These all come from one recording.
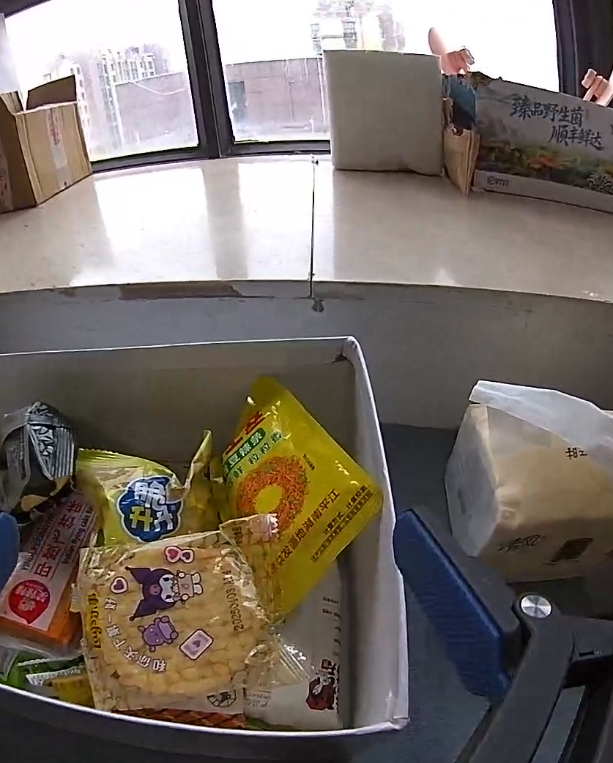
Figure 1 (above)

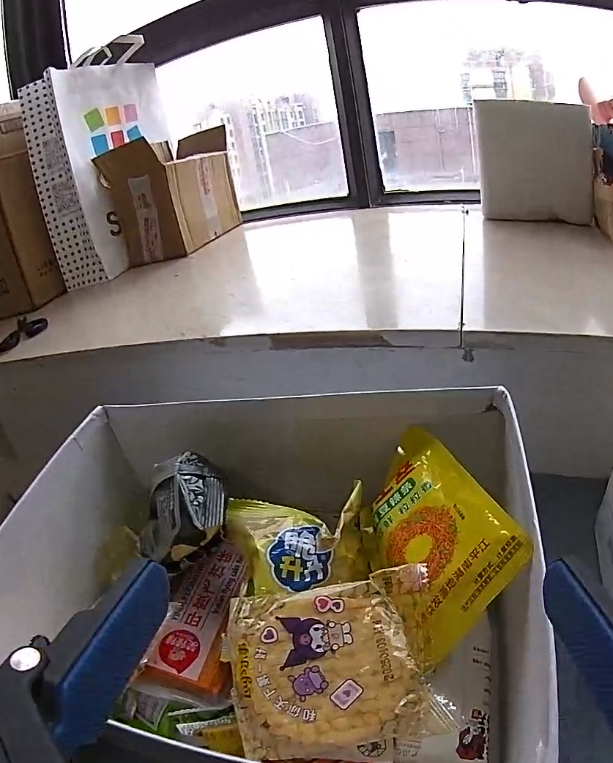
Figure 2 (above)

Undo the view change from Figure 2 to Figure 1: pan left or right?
left

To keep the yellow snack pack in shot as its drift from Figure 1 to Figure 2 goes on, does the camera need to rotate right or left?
right

